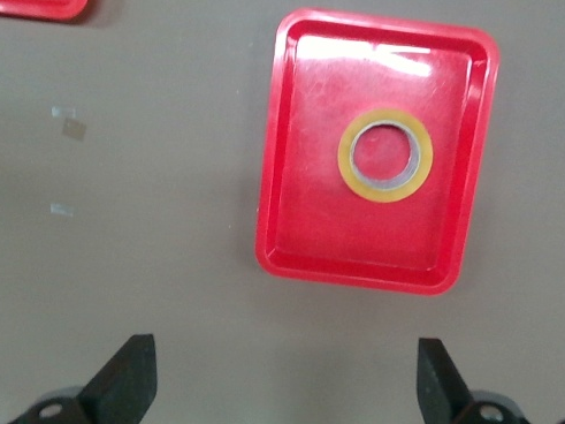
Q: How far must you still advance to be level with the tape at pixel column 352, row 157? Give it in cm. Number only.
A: 42.0
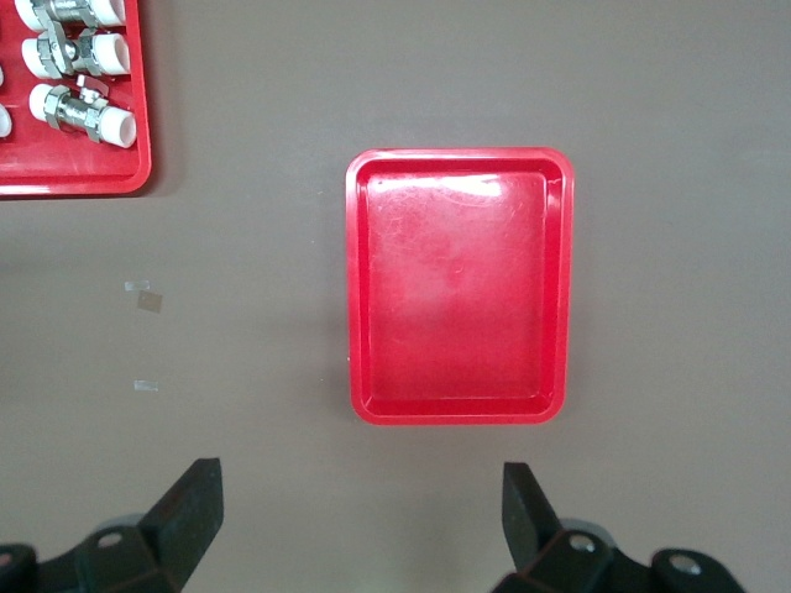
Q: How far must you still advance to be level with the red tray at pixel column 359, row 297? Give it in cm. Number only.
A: 41.2
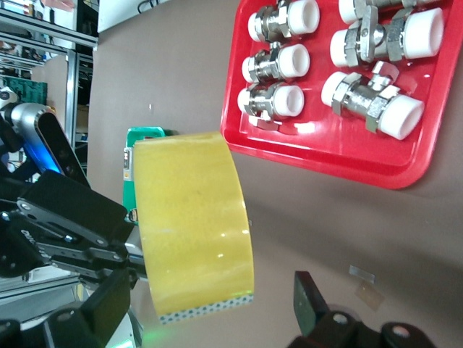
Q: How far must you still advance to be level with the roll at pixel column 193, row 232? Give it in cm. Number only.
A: 0.7
